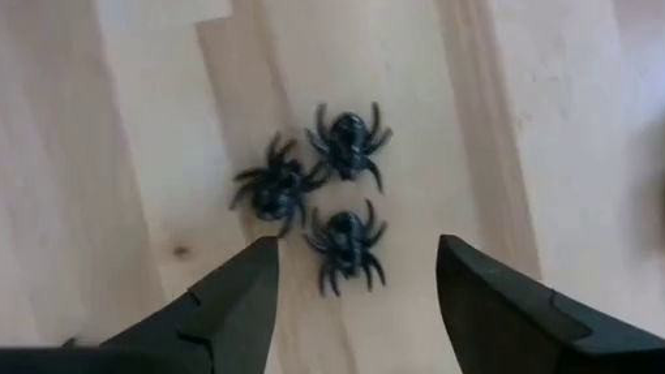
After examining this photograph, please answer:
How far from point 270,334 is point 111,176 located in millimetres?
82

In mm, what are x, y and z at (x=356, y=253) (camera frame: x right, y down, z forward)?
(8, 23, 145)

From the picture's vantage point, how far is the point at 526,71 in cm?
15.0

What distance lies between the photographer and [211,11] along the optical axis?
141mm

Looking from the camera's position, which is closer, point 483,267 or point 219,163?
point 483,267

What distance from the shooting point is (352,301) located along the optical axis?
146 mm

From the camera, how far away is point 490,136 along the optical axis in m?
0.149

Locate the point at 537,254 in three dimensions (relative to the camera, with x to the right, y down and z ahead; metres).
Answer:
(0.073, 0.024, 0.151)

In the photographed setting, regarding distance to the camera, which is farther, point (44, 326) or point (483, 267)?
point (44, 326)

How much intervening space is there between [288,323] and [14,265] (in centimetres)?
9.3

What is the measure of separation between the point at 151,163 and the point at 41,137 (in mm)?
37

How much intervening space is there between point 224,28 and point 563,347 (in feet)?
0.428

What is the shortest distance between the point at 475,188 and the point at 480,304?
0.073 meters

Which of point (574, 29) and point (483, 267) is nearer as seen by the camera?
point (483, 267)

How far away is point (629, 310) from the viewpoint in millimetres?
154

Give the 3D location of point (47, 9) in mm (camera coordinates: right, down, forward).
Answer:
(-93, -58, 137)

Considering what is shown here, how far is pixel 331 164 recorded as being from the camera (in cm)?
14.3

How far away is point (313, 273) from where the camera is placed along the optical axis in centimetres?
14.5

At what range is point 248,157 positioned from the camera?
0.468ft

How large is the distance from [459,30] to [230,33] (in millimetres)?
78

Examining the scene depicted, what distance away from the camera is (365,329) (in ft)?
0.481
